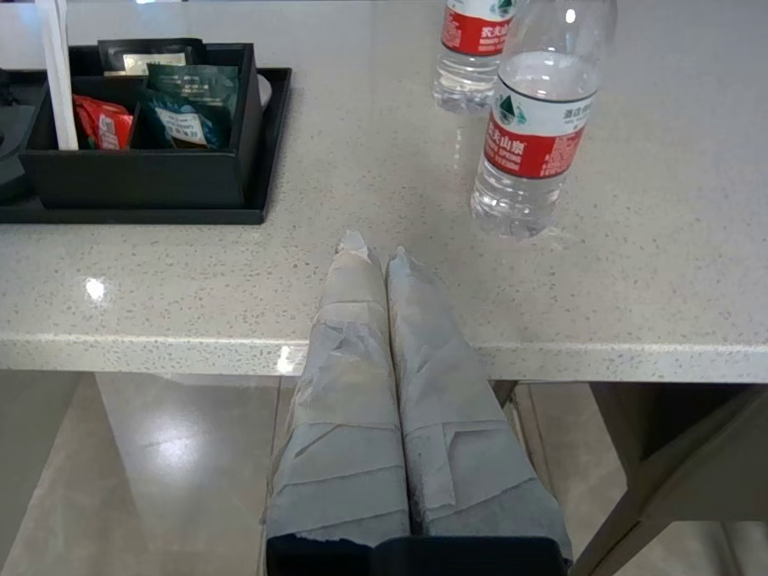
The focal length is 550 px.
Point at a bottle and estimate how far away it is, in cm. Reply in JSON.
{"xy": [560, 41], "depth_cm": 31.0}
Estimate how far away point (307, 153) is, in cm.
49.4
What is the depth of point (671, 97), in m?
0.543
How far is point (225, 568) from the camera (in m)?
1.146
